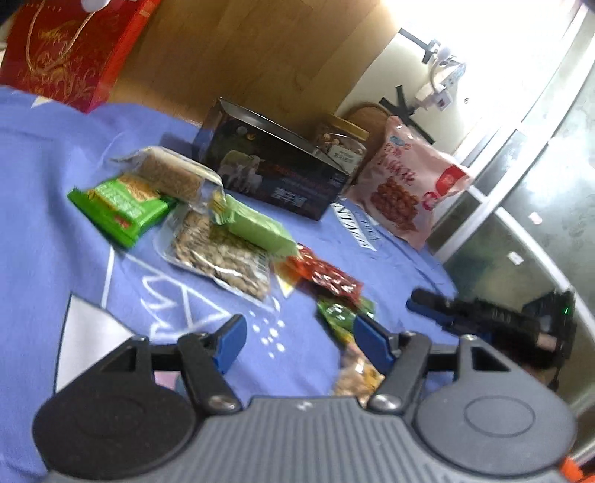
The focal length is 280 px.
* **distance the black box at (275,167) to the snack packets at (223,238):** 142 mm
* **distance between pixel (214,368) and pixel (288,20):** 517 mm
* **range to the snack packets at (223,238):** 225 mm
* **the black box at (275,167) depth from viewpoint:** 328 mm
